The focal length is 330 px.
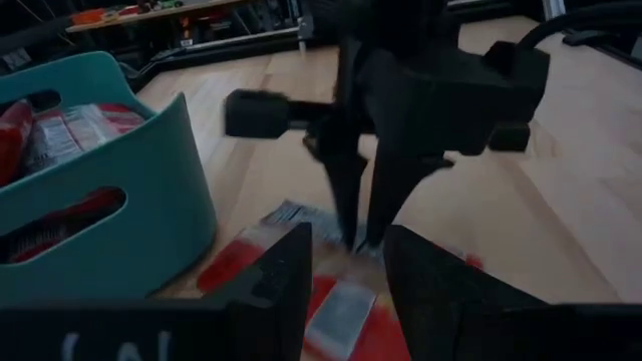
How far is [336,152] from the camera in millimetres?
189

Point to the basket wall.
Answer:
(150, 191)

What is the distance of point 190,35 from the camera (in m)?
2.84

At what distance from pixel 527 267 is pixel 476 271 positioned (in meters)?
0.17

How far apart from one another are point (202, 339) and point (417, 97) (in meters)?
0.11

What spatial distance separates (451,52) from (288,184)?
0.19 m

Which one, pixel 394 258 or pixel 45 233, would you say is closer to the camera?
pixel 394 258

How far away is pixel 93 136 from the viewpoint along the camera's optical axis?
0.737 feet

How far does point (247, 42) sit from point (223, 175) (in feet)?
1.53

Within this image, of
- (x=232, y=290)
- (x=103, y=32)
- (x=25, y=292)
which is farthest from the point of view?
(x=103, y=32)

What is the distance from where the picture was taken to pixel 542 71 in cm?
13.3

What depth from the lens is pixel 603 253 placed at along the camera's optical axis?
0.20 meters

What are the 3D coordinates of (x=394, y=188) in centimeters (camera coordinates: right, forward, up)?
(4.4, 19.8, -0.3)

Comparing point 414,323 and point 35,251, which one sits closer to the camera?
point 414,323

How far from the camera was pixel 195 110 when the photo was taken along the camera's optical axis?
49.3 cm

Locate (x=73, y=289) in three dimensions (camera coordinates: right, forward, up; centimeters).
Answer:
(-15.3, 19.7, -6.5)

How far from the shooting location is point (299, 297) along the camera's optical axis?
0.08 metres

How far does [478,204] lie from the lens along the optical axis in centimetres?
25.1
